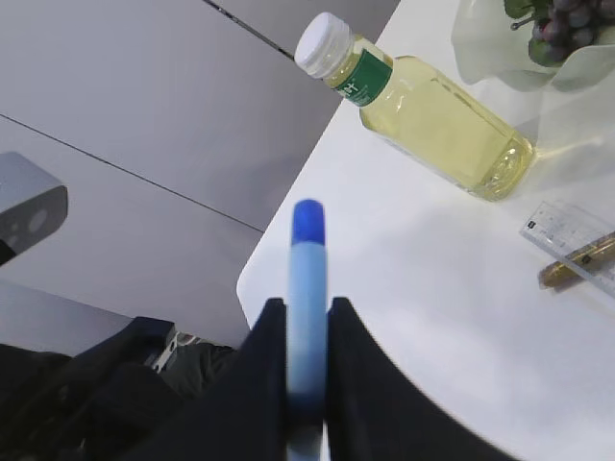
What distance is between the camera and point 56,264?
1.143 metres

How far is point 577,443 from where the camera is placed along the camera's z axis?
0.276 metres

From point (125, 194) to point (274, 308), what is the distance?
41.76 inches

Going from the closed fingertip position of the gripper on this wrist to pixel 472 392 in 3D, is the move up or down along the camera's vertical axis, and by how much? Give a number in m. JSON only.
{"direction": "down", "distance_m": 0.106}

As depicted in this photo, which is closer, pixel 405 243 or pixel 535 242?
pixel 535 242

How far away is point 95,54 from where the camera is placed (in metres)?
0.923

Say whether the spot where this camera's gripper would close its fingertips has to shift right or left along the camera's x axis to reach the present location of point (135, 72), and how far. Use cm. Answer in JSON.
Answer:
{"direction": "left", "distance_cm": 34.9}

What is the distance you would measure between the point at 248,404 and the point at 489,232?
356mm

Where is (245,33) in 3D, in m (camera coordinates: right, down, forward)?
(-0.132, -0.369, 0.980)

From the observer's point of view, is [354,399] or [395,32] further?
[395,32]

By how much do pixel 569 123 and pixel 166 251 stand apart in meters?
1.013

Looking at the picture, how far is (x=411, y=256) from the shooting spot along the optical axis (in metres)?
0.458

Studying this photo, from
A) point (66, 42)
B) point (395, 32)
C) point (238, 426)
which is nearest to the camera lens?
point (238, 426)

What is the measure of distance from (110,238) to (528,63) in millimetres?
1001

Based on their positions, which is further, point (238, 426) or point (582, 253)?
point (582, 253)

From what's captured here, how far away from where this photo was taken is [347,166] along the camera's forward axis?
2.094 feet

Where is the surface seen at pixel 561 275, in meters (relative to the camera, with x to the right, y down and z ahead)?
(0.168, 0.042, 0.316)

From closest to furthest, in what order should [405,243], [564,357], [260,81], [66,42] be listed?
[564,357]
[405,243]
[66,42]
[260,81]

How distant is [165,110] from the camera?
1010mm

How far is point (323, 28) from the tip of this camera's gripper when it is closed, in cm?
24.0

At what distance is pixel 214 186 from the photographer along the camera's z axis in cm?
113.0

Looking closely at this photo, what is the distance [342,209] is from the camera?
0.602m

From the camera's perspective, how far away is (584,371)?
0.948 ft

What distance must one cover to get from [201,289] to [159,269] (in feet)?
0.430

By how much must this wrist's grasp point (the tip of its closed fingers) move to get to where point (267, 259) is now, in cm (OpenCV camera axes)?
(-6.4, 5.0, 61.3)

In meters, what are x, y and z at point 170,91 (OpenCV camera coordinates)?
(-0.291, -0.251, 0.994)

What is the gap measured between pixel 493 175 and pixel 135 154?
847 millimetres
